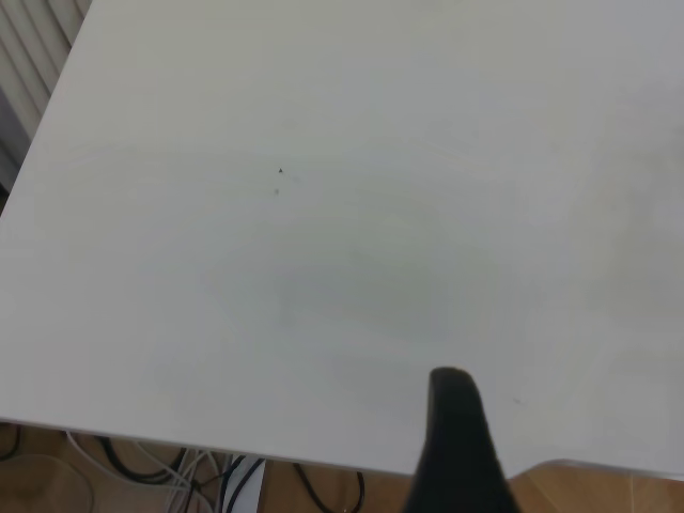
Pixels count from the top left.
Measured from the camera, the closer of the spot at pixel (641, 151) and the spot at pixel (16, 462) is the spot at pixel (641, 151).
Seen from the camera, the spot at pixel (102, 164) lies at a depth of 55.8 cm.
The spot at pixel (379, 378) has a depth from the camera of 47.7 cm.
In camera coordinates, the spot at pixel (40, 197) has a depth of 54.4 cm.
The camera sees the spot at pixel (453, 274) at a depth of 51.5 cm.
